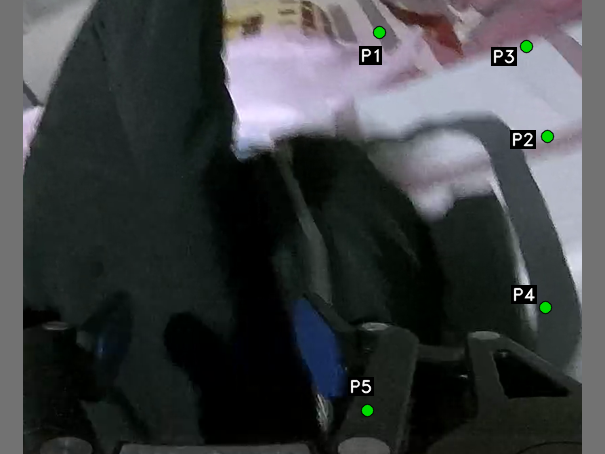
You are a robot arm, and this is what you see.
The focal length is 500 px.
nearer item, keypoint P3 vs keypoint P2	Keypoint P2
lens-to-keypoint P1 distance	1.278m
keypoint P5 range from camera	0.070m
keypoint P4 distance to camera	0.253m
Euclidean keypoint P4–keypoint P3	0.288m
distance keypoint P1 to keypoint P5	1.340m
